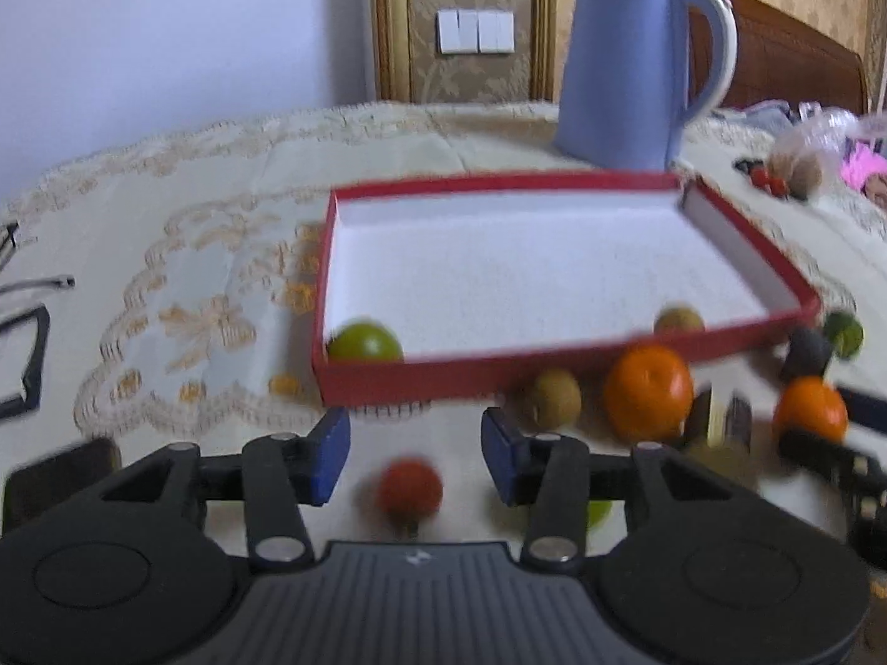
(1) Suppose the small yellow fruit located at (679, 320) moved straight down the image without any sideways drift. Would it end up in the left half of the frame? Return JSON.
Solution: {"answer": "no"}
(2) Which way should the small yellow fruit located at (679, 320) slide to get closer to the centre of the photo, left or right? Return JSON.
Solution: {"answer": "left"}
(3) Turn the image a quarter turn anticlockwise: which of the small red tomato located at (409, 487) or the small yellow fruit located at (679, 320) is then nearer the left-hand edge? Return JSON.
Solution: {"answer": "the small yellow fruit"}
